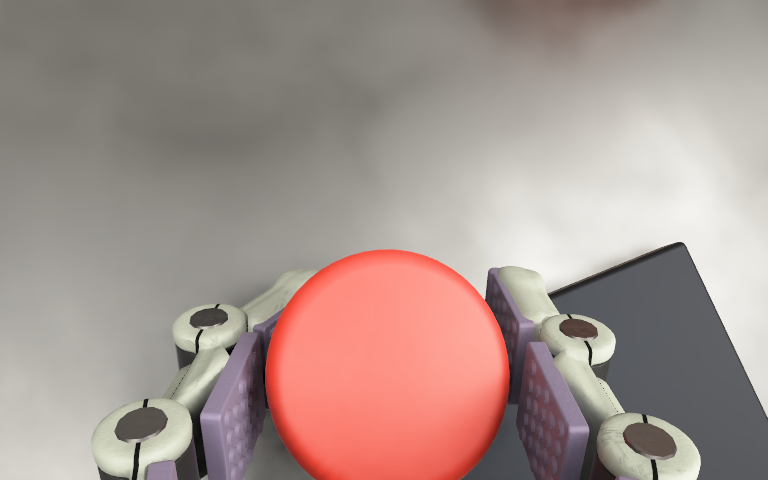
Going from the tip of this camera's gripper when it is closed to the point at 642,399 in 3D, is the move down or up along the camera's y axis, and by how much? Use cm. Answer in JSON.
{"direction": "down", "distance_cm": 2.2}

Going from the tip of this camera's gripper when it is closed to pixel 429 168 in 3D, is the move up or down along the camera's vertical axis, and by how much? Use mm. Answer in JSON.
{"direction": "up", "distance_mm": 45}

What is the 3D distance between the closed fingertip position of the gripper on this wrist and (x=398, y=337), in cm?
3.0

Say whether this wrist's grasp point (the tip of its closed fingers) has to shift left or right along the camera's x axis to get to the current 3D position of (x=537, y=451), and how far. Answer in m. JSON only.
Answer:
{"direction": "right", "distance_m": 0.025}

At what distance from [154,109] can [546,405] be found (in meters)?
0.131

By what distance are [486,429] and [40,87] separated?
14.7 cm

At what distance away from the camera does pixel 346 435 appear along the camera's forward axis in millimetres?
103

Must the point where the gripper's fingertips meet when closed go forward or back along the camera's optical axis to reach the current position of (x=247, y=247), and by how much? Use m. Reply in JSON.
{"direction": "forward", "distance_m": 0.021}

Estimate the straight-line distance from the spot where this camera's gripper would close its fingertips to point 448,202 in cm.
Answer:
5.3

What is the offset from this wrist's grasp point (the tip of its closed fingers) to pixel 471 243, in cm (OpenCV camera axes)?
(2.3, -2.2, 3.5)

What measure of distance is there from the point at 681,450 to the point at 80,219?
0.147 meters

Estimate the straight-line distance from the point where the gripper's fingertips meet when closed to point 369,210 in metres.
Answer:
0.045

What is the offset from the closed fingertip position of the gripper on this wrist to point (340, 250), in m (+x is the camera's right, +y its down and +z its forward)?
(-0.016, -0.020, 0.027)

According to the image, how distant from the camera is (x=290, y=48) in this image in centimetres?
17.6

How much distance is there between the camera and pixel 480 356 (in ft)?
0.364

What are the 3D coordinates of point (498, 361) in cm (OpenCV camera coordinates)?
(2.2, 2.4, 11.2)

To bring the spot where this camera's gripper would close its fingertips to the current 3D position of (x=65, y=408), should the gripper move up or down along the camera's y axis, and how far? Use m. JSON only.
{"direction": "down", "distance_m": 0.019}

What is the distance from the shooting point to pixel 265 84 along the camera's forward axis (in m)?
0.172

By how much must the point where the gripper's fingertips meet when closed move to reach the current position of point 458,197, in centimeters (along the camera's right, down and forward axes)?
(1.9, -3.6, 3.8)

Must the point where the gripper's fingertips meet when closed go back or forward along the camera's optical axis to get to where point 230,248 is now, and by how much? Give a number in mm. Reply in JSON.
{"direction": "forward", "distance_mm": 20}
